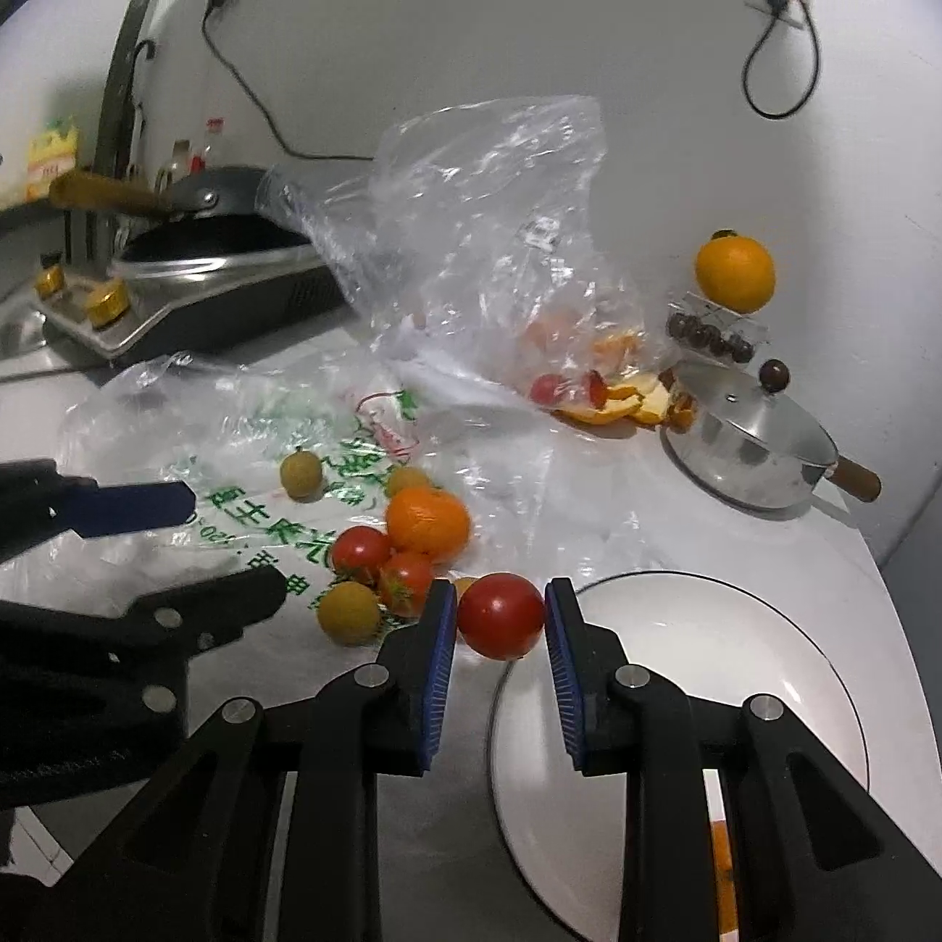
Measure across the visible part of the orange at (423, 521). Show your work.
Physical size ~ 3.9 cm
Edges: (386, 510), (469, 535)
Size in pixels = sqrt((469 - 386)**2 + (535 - 510)**2) = 87 px
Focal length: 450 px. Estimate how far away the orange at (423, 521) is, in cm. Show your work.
Depth = focal length * physical size / size in pixels = 450 * 3.9 / 87 = 20.2 cm
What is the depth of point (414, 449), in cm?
25.5
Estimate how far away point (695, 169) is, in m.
0.433
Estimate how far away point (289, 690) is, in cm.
14.3
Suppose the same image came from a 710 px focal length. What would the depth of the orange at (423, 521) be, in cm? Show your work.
Depth = focal length * physical size / size in pixels = 710 * 3.9 / 87 = 31.8 cm
